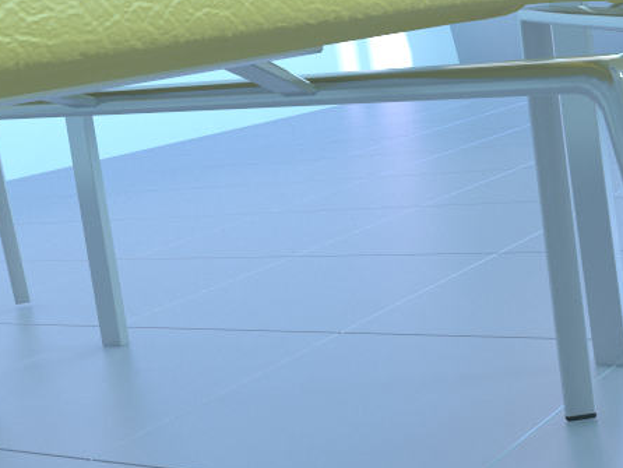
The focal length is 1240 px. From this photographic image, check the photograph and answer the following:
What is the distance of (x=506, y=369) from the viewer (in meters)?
1.16

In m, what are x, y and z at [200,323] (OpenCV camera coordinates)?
(-0.14, 0.11, 1.55)

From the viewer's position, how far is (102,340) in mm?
1501

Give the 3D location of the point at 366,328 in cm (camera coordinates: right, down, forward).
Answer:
(6, 10, 139)

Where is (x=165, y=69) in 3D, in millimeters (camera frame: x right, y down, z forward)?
(-29, -33, 247)

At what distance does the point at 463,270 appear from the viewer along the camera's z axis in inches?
63.9

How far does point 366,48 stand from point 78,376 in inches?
173

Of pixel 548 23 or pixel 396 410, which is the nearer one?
pixel 548 23

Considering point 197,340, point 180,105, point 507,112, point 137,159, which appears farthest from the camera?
point 137,159

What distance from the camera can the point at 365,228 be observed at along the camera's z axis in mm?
2070

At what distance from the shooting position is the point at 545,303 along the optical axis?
1.38 m

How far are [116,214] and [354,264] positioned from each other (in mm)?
1105

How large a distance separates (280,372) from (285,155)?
2280 millimetres

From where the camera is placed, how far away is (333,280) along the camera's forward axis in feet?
5.53

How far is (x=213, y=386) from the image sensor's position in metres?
1.26

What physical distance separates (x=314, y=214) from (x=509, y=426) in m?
1.33

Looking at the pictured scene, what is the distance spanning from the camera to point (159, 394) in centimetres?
125

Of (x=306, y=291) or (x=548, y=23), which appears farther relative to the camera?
(x=306, y=291)

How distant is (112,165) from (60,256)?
183cm

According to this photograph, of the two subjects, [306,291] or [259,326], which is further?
[306,291]

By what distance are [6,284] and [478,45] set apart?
14.6 feet

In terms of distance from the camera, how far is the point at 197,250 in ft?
6.88

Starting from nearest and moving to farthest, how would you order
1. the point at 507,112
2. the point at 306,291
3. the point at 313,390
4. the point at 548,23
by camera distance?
the point at 548,23 → the point at 313,390 → the point at 306,291 → the point at 507,112
